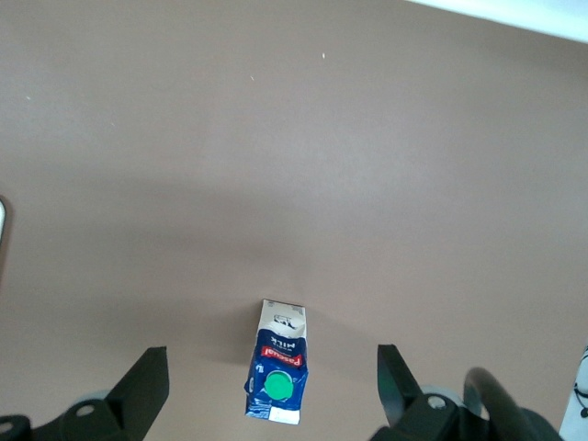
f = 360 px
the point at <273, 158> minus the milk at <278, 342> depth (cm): 9.9
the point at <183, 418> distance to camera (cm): 65.1
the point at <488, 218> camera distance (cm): 62.4
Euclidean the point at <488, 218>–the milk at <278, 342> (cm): 42.3
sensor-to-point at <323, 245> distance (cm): 61.8
